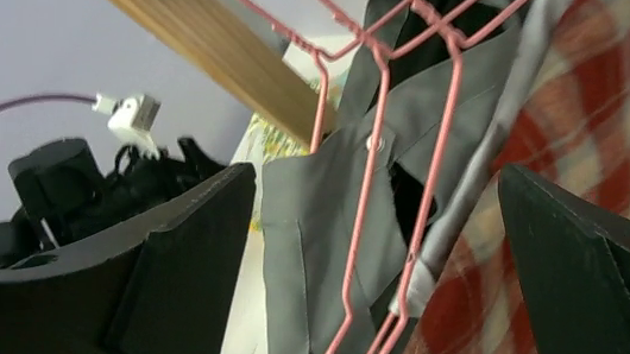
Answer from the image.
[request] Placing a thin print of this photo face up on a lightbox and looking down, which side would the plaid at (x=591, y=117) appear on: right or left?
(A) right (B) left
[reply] (A) right
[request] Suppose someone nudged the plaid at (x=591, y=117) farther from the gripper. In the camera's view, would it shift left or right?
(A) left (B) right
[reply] (B) right
